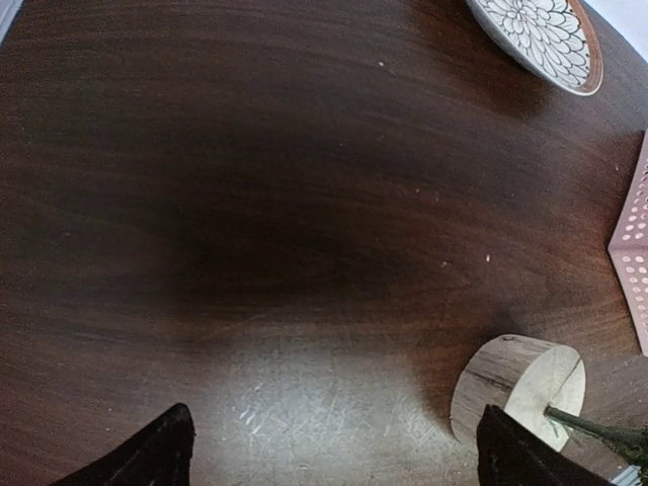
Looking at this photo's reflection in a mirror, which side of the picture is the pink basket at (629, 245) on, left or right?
left

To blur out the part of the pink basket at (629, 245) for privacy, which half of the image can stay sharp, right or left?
left

